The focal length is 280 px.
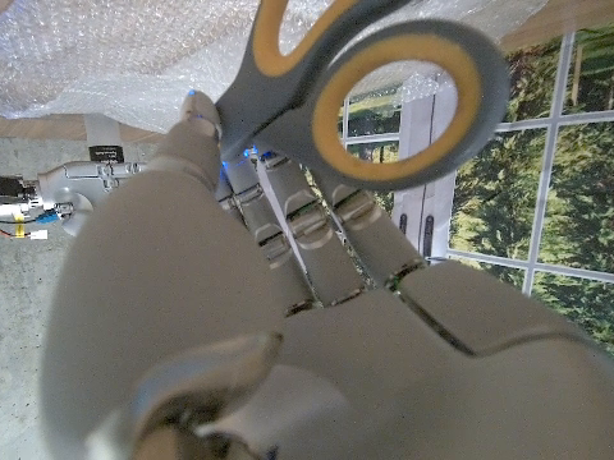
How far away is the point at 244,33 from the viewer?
0.293 metres

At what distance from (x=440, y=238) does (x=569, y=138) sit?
0.209 meters

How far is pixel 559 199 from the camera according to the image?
47.9 cm

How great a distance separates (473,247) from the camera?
0.543 meters

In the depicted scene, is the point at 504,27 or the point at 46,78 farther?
the point at 504,27

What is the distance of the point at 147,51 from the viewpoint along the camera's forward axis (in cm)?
30.1

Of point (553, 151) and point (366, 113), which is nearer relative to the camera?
point (553, 151)

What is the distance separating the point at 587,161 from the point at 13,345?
3.895 ft

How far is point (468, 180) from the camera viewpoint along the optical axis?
0.538 meters

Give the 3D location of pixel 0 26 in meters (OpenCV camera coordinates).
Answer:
(-0.265, -0.163, 0.213)

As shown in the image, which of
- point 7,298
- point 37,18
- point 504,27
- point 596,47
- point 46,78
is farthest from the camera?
point 7,298

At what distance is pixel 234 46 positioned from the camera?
30.0cm

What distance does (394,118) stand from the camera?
0.596 metres

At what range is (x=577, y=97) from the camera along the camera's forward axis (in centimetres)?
46.1

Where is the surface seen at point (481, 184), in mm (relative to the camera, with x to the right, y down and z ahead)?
(286, -69, 530)

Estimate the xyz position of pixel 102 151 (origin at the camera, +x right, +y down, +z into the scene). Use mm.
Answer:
(-395, -140, 499)

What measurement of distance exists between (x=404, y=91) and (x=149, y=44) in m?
0.431

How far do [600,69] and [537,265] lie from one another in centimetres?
25.3

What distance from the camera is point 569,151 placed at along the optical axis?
1.533 feet

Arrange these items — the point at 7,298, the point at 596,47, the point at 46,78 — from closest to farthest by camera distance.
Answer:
1. the point at 46,78
2. the point at 596,47
3. the point at 7,298

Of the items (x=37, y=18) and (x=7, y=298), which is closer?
(x=37, y=18)

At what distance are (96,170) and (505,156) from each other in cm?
66.2

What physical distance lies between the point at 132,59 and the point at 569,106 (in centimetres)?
58.8
